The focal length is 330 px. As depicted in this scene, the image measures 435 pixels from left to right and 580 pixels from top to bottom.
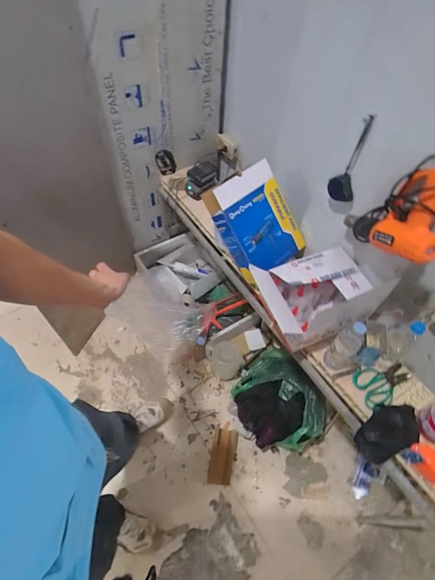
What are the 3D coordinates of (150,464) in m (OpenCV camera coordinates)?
(-0.256, 0.668, 1.224)

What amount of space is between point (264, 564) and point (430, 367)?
861 millimetres

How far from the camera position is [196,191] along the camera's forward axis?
4.385 ft

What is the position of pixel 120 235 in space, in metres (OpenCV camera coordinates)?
(-0.450, -0.252, 1.504)

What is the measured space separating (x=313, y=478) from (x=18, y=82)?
168.8cm

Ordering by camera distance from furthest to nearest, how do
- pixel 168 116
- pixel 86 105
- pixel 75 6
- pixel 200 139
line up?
pixel 200 139 > pixel 168 116 > pixel 86 105 > pixel 75 6

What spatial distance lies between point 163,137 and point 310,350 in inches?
38.45

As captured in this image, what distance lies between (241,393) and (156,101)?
3.727ft

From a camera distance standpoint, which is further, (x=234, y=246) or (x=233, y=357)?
(x=233, y=357)

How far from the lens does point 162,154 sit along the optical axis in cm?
123.3

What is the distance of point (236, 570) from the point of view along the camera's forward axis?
3.444 ft

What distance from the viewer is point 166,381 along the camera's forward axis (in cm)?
141.6

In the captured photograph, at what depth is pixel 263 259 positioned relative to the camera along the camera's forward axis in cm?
109.1

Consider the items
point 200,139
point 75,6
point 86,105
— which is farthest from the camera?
point 200,139

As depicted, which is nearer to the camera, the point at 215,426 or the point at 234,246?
the point at 234,246

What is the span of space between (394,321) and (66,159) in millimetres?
1291

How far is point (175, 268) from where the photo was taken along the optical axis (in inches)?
64.94

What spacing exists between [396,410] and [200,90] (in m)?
1.267

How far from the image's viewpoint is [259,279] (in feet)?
2.870

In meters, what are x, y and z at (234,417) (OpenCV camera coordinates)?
(0.070, 0.528, 1.330)

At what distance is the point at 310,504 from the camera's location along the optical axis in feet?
3.837

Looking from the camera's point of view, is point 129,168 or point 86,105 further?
point 129,168

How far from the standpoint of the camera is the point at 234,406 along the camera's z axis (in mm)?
1352
